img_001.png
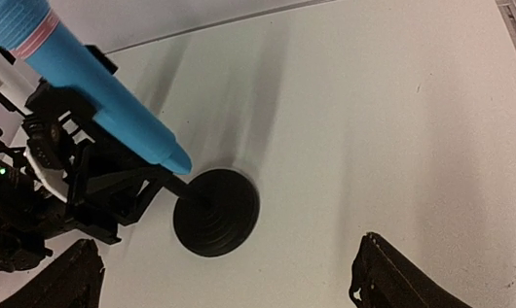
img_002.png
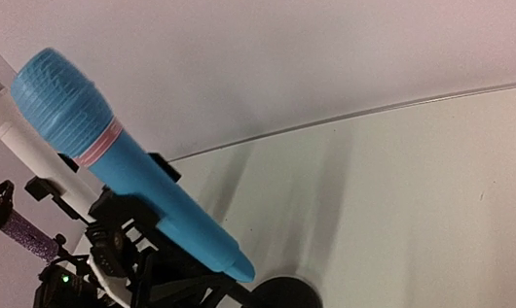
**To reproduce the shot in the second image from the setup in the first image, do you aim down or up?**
up

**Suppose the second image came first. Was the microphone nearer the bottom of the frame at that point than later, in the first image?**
yes

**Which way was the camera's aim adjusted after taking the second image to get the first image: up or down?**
down

